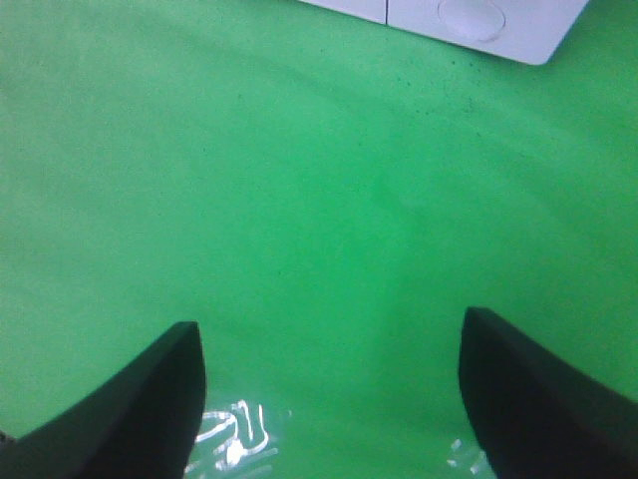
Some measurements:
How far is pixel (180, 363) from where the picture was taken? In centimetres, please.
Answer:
11.0 centimetres
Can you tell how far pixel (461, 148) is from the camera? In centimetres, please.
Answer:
29.6 centimetres
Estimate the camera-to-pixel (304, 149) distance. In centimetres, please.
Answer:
30.5 centimetres
